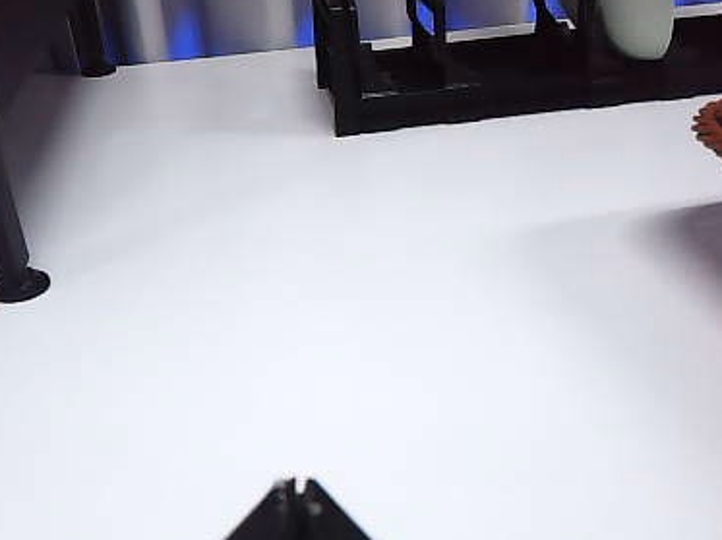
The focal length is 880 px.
Which has the larger distance to the camera, pixel [482, 513] or pixel [117, 413]? Reply in plain English. Looking at pixel [482, 513] and pixel [117, 413], the one further back is pixel [117, 413].
Checking: how far is pixel [120, 457] from pixel [482, 513]? No need to be exact. Reply in plain English. The distance of pixel [120, 457] from pixel [482, 513] is about 126 mm.
Camera distance of pixel [717, 362]? No need to be exact. Reply in plain English. The distance from the camera to pixel [717, 362] is 341 mm.
Give the depth of pixel [179, 188] relative to the camera. No need to be exact. Reply in plain English. The camera is separated from pixel [179, 188] by 507 mm.
At what distance from the camera does pixel [235, 20] appear? No need to be exact. Reply in plain English. The range from the camera to pixel [235, 20] is 769 mm.
